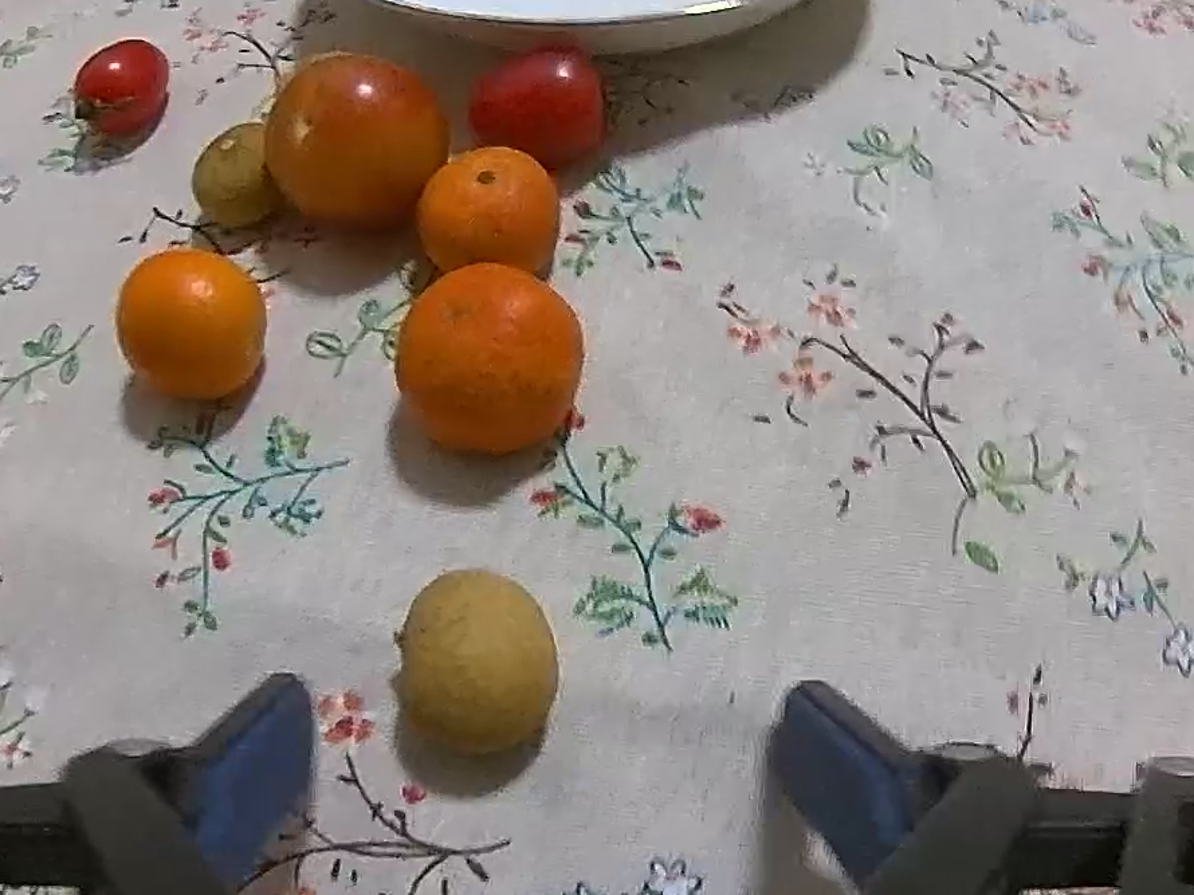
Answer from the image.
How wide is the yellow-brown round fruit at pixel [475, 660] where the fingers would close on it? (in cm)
about 2.5cm
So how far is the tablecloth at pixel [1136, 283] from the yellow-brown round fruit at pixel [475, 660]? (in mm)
about 173mm
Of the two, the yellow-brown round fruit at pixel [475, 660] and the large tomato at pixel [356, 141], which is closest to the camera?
the yellow-brown round fruit
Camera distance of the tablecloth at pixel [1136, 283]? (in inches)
about 7.9in
